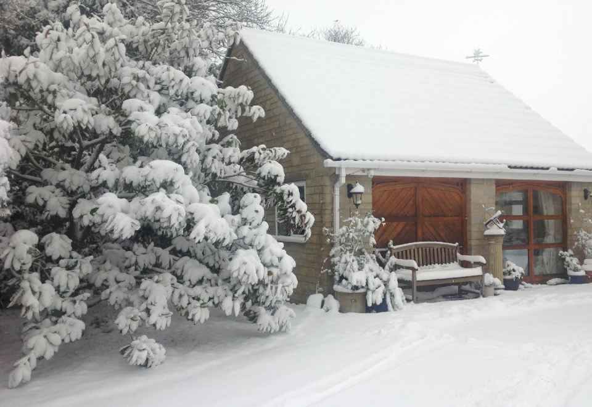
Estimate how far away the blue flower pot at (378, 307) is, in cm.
826.6
